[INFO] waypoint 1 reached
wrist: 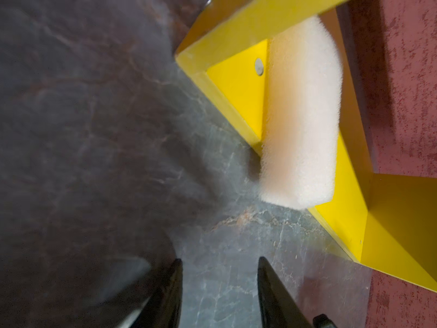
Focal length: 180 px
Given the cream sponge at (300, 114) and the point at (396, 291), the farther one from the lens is the point at (396, 291).
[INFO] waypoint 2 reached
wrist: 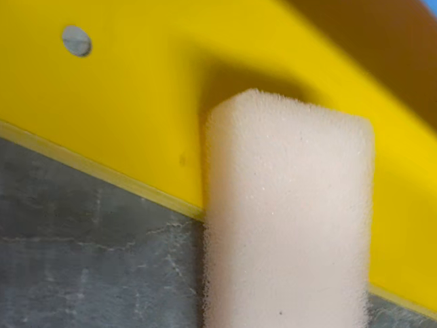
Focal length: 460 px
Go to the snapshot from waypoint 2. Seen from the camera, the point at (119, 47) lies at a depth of 187 mm.
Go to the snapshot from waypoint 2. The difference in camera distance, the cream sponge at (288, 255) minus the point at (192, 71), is -32 mm.
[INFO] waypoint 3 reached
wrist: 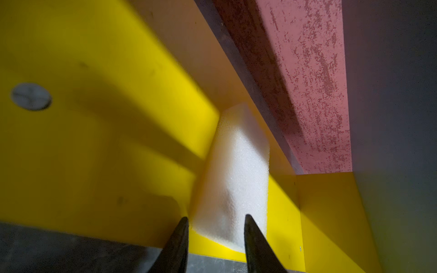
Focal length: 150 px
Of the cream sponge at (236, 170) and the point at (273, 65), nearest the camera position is the cream sponge at (236, 170).
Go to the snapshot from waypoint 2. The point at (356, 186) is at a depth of 189 mm.
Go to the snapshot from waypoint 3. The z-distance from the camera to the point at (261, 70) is 333 mm.
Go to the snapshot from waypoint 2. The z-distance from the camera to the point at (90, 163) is 174 mm.
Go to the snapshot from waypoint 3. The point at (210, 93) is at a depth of 154 mm.
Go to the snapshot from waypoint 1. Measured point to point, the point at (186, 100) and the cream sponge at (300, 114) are 70 mm apart.
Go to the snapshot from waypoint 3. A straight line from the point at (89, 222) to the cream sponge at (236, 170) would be 100 mm long.
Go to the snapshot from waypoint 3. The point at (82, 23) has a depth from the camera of 75 mm.
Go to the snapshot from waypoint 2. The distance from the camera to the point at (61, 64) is 174 mm.
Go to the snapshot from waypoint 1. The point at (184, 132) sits 99 mm from the camera.
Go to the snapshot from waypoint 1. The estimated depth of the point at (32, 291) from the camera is 63 mm.
